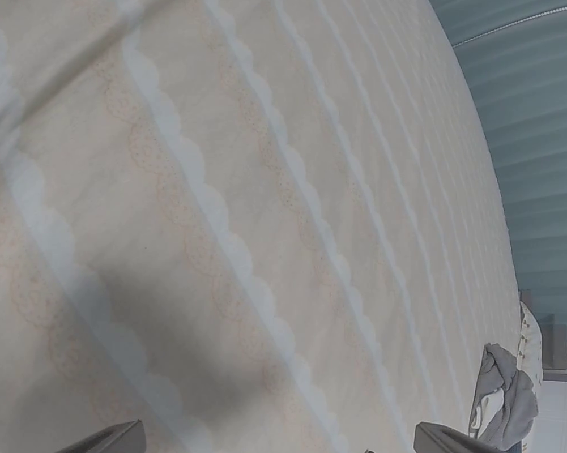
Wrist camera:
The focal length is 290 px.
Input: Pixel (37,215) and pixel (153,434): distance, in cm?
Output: 11.0 centimetres
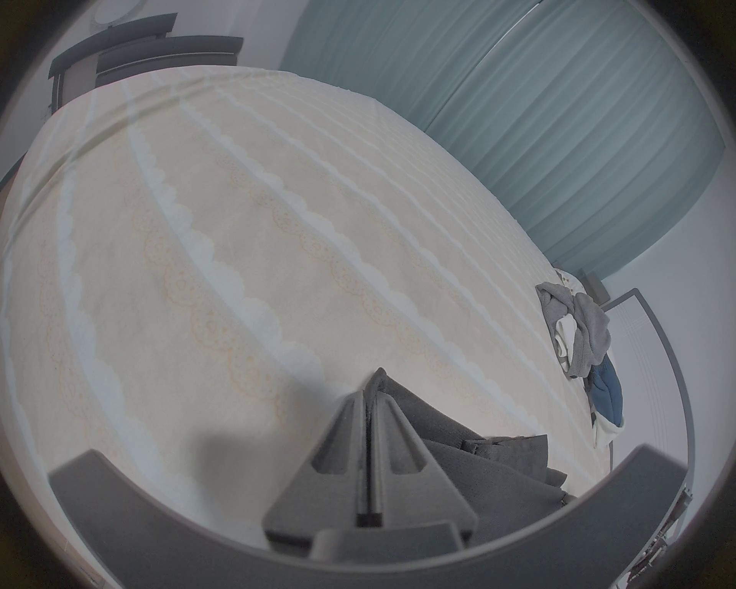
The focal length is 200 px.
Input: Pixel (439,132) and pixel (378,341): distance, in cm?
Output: 151.5 centimetres
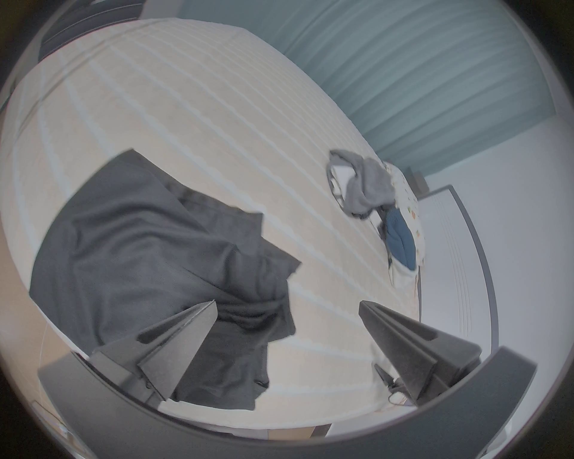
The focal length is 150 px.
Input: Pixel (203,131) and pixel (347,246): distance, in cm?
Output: 37.9 centimetres
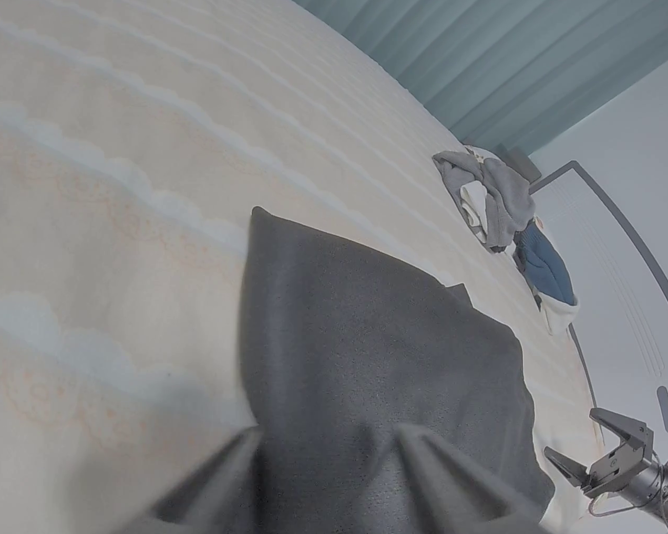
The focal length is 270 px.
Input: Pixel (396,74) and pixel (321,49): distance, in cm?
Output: 100.0 centimetres
